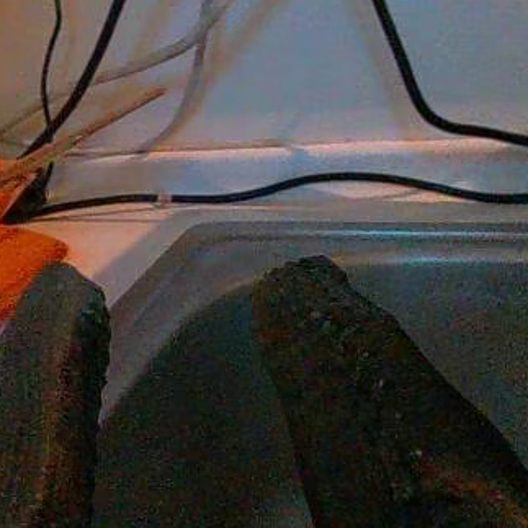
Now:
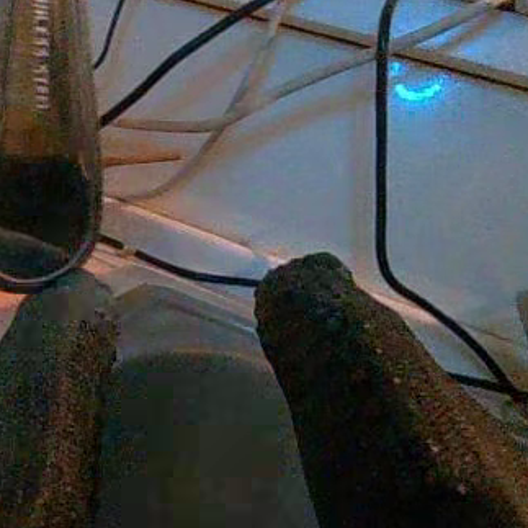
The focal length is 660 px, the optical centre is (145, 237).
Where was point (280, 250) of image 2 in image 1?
[316, 137]
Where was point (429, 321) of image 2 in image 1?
[501, 146]
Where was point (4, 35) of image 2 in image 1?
moved
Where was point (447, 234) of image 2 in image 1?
[486, 46]
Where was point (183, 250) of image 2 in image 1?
[220, 177]
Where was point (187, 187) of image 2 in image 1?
[197, 112]
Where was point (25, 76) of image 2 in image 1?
moved
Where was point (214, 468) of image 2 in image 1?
hidden
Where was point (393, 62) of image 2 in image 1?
out of view
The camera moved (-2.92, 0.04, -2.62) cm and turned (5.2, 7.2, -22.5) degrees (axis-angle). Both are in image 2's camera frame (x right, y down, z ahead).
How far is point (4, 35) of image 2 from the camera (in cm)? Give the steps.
Same point in image 1: it moved, so can't triangulate
Depth by eye ≈ 9.5 cm
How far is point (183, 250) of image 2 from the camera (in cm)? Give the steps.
Same point in image 1: (220, 177)
Lens distortion: small
Corrected for the turn = (220, 177) rotated by (-5.2, -7.2, 22.5) degrees = (144, 253)
Parallax in x = 144 − 183 = -39 px
Pixels from centre = 144 − 145 = -1 px
Depth = (focal length × move right − pixels from centre × move ahead) ÷ parallax = (660 × (-2.92) − (-1) × (-2.62)) ÷ (-39) = (-1927.2 − 2.62) ÷ (-39) = -1929.82 ÷ (-39) = 49.5 cm
